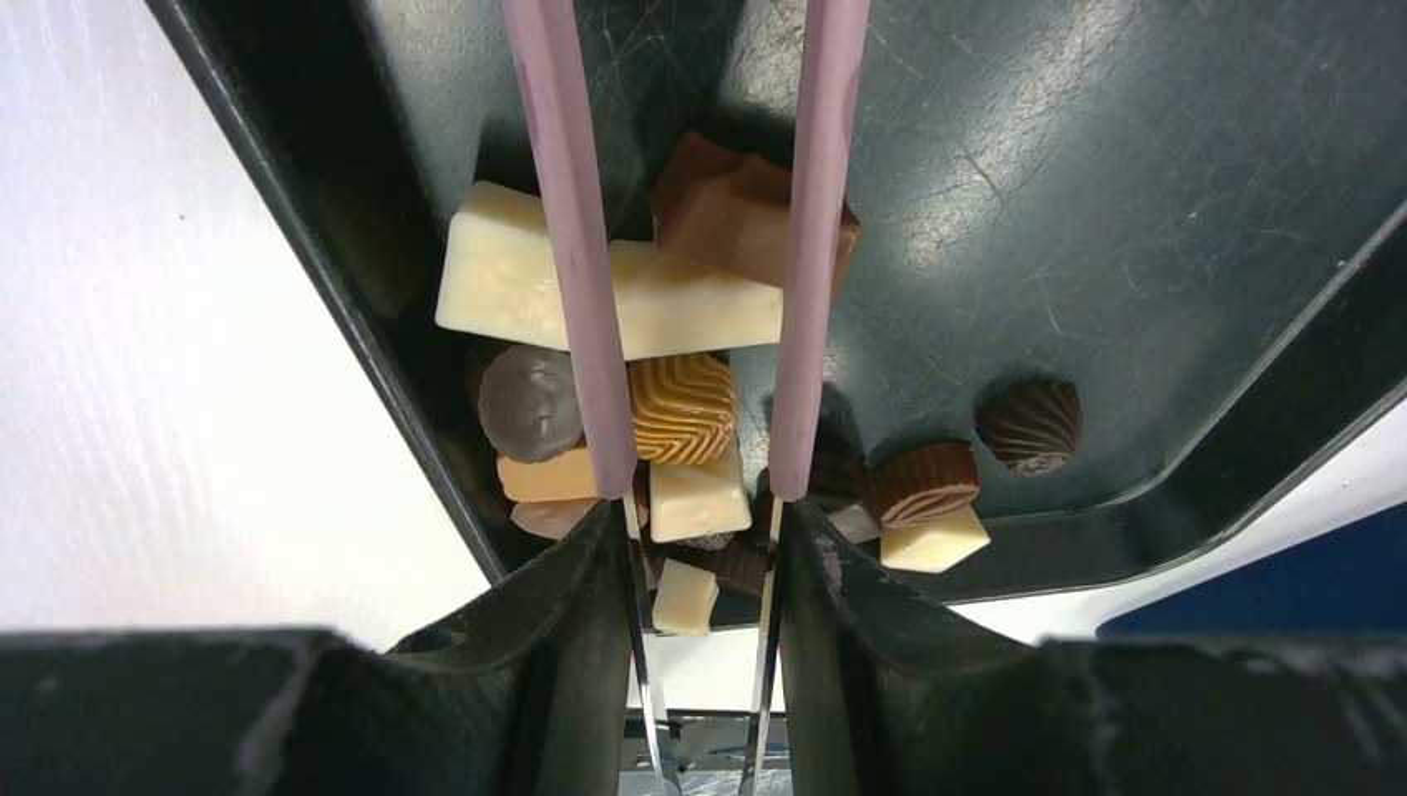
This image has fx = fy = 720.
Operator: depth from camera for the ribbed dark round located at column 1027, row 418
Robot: ~19.7 cm.
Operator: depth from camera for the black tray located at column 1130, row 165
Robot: ~14.4 cm.
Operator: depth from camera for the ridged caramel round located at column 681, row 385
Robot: ~16.4 cm.
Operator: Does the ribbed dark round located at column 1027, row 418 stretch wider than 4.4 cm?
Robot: No.
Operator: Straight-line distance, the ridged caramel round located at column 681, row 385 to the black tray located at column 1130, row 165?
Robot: ~10.4 cm.
